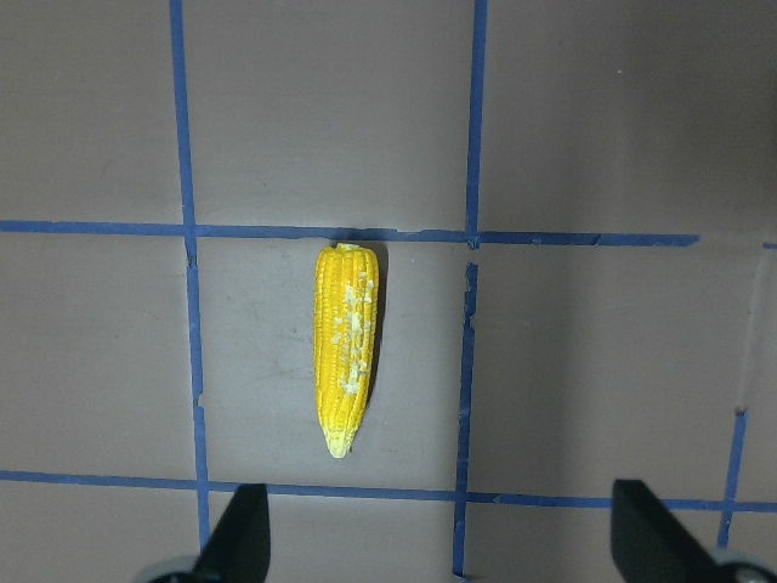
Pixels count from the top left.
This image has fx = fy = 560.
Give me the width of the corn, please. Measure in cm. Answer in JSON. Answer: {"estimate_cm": 4.7}
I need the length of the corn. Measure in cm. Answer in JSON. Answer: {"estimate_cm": 18.2}
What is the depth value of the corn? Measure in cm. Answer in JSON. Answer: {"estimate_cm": 43.4}
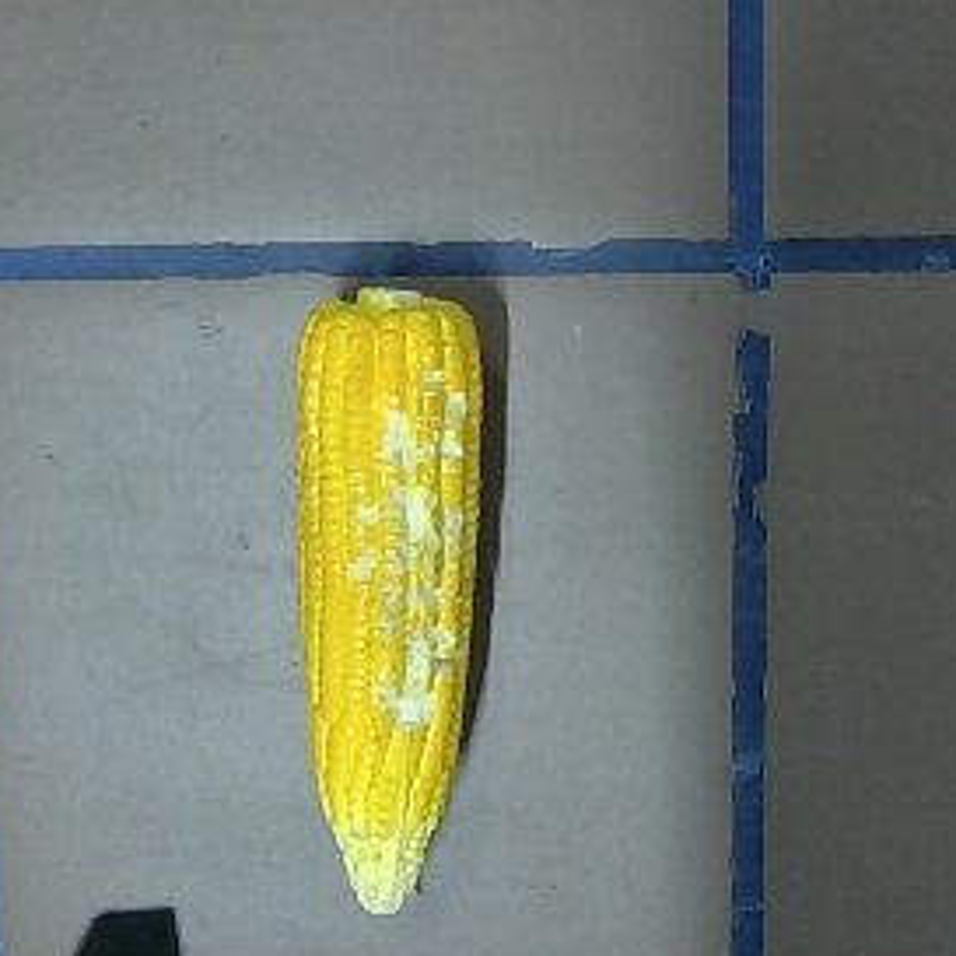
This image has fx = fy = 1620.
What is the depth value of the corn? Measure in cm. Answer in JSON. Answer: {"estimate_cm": 43.1}
